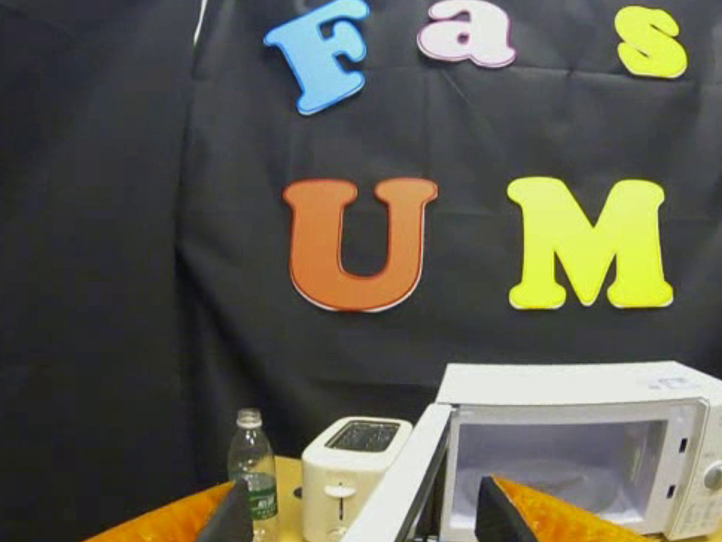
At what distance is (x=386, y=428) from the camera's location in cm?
63.8

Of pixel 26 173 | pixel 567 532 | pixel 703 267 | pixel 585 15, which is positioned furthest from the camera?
pixel 585 15

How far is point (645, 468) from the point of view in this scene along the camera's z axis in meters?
0.489

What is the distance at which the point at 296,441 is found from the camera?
0.922 m

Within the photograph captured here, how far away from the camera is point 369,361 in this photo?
90.4 centimetres

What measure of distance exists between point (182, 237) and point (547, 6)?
1.044 meters

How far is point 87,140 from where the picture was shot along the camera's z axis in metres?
0.764

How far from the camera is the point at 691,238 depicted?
2.653 feet

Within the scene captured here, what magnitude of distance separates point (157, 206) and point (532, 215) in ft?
2.483

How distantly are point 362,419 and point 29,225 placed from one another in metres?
0.667

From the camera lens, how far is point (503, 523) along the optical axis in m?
0.118

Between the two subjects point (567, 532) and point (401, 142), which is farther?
point (401, 142)

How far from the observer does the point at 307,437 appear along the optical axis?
913 millimetres

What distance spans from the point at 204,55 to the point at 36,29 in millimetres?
454

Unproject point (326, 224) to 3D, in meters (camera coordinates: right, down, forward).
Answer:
(-0.069, -0.106, 0.943)

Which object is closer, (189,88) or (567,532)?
(567,532)

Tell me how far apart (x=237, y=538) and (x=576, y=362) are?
2.819 ft

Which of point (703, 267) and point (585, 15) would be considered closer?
point (703, 267)

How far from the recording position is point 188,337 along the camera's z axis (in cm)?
95.2

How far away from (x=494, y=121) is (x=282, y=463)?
2.914 feet

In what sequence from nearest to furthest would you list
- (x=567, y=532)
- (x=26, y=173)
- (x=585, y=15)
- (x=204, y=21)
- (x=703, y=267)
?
(x=567, y=532), (x=26, y=173), (x=703, y=267), (x=585, y=15), (x=204, y=21)

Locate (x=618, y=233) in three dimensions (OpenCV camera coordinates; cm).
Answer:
(51.6, -8.8, 85.5)

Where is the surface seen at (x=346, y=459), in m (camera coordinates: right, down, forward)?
(-0.019, 0.250, 0.518)
